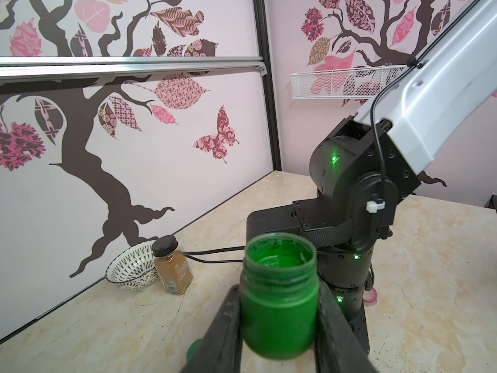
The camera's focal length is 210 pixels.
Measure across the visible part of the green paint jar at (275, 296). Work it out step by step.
Physical size ≈ 2.9 cm
Edge pixels: (241, 296), (317, 296)
Size in the image = 317 − 241 = 76 px
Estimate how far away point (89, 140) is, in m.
0.466
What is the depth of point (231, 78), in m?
0.745
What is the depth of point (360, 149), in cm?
16.7
